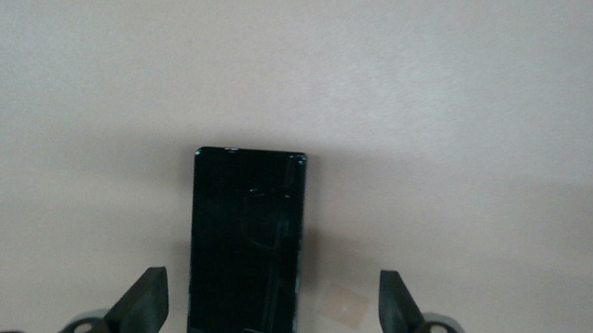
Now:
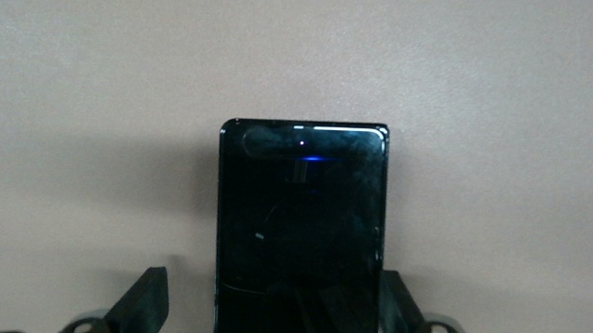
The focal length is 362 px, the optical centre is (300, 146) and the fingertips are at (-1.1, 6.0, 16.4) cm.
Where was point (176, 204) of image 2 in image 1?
[163, 180]
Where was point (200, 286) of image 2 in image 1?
[179, 248]
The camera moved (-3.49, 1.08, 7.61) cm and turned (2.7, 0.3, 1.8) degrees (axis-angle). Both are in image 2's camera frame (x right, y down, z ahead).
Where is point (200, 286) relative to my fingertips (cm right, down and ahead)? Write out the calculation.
Same point in image 1: (179, 248)
Lens distortion: small
Without the rotation = (179, 248) rotated by (-2.7, -0.3, -1.8) degrees = (179, 271)
Parallax in x = 179 − 200 = -21 px
Pixels from centre = 179 − 300 = -121 px
Depth = (focal length × move right − pixels from centre × move ahead) ÷ parallax = (362 × (-3.49) − (-121) × 7.61) ÷ (-21) = (-1263.38 − (-920.81)) ÷ (-21) = -342.57 ÷ (-21) = 16.3 cm
Right of the camera = (x − centre x) × depth ÷ focal length = (200 − 300) × 16.3 ÷ 362 = -4.5 cm
Down from the camera = (y − centre y) × depth ÷ focal length = (286 − 146) × 16.3 ÷ 362 = 6.3 cm
Offset = (right, down, depth) − fingertips = (-4.5, 6.3, 16.3) − (-1.1, 6.0, 16.4) = (-3.4, 0.3, -0.1) cm
Is that point where the fingertips would close? maybe
